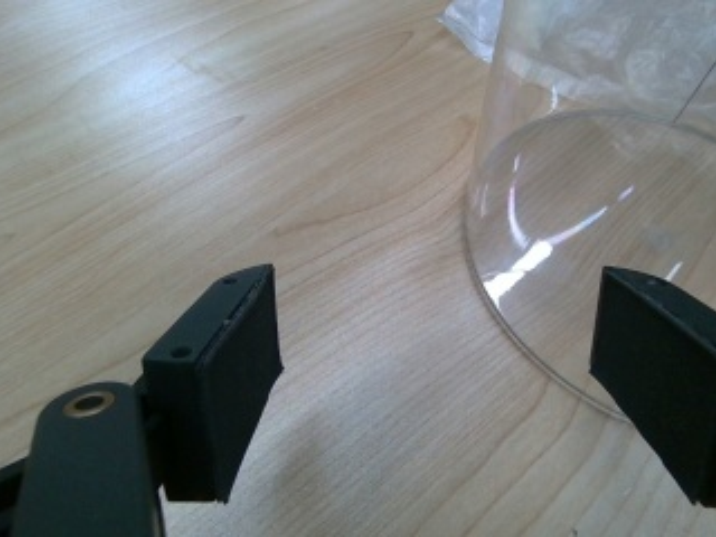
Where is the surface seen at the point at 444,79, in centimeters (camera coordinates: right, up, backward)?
(3.9, 8.6, -21.8)

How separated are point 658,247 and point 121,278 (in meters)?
0.185

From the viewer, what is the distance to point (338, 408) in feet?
0.454

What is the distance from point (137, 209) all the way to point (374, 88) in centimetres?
11.0

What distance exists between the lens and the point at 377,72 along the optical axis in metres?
0.220

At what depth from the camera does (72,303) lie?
0.157 meters

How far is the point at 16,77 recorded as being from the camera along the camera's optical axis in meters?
0.215

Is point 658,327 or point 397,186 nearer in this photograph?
point 658,327

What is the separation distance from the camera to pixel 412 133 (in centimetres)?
19.9

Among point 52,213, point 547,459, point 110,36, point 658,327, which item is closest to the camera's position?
point 658,327

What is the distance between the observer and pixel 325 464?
13.0 cm

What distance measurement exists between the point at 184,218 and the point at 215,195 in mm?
14

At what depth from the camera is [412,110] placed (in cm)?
20.6

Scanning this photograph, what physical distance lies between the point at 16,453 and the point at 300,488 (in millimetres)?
75

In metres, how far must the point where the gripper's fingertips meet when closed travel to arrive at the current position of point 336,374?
0.046

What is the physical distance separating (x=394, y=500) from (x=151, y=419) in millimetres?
78

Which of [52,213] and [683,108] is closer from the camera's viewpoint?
[52,213]

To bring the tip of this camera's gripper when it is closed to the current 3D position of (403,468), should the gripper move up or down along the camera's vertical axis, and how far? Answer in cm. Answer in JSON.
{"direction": "down", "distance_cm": 4.6}

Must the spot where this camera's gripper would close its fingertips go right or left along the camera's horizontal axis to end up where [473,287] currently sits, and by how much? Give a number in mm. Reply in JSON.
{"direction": "right", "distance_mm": 20}

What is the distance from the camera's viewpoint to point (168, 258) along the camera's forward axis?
6.53 inches

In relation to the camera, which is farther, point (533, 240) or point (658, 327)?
point (533, 240)

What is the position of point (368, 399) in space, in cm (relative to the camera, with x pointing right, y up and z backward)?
(0.3, -3.8, -14.0)

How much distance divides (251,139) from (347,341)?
95 millimetres

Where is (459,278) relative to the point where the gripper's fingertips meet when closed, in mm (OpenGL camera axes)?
(16, 4, -49)

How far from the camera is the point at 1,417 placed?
138 millimetres

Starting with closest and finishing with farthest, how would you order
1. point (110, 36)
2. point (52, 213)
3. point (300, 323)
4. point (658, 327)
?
point (658, 327) → point (300, 323) → point (52, 213) → point (110, 36)

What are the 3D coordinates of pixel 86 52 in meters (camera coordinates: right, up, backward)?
(-0.121, 0.097, -0.225)
